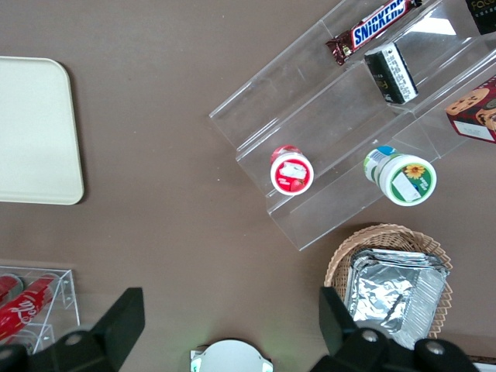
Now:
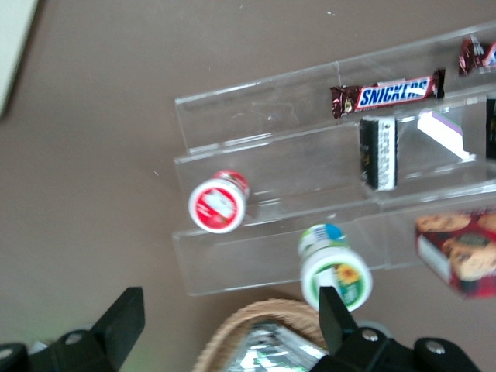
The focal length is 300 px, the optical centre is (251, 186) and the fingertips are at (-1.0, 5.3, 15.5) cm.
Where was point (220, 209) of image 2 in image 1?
[296, 174]
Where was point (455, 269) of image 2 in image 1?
[492, 127]
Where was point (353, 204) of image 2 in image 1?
[390, 123]
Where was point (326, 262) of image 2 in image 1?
[395, 169]
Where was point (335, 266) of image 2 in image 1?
[404, 169]
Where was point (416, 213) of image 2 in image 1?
[442, 105]
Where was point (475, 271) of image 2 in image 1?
out of view
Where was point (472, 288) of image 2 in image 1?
out of view
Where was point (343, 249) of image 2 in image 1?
[402, 155]
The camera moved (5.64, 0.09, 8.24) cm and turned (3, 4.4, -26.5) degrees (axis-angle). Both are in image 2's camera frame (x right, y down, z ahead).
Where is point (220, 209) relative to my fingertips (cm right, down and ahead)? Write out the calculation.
In image 1: (296, 174)
Lens distortion: small
Without the rotation = (296, 174) rotated by (-3, -4.4, 26.5) degrees = (271, 205)
Shift in x = 271 − 220 = 51 px
Pixels from centre = 271 − 251 = 20 px
Depth = (focal length × move right − pixels from centre × move ahead) / shift = (300 × 5.64 − 20 × 8.24) / 51 = (1692 − 164.8) / 51 = 1527.2 / 51 = 29.9 cm
Right of the camera = (x − centre x) × depth / focal length = (220 − 251) × 29.9 / 300 = -3.1 cm
Down from the camera = (y − centre y) × depth / focal length = (209 − 186) × 29.9 / 300 = 2.3 cm
From the fingertips = (right, down, depth) − fingertips = (-3.1, 2.3, 29.9) − (-1.0, 5.3, 15.5) = (-2.1, -3.0, 14.4) cm
Would the fingertips close on that exact spot? no
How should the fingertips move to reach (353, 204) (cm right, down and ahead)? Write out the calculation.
In image 1: (390, 123)
Lens distortion: small, but the point shifts too little to triangulate reliably
Estimated depth ≈ 32.3 cm
Right of the camera = (x − centre x) × depth / focal length = (353 − 251) × 32.3 / 300 = 11.0 cm
Down from the camera = (y − centre y) × depth / focal length = (204 − 186) × 32.3 / 300 = 1.9 cm
From the fingertips = (right, down, depth) − fingertips = (11.0, 1.9, 32.3) − (-1.0, 5.3, 15.5) = (12.0, -3.4, 16.8) cm
Would the fingertips close on that exact spot? no
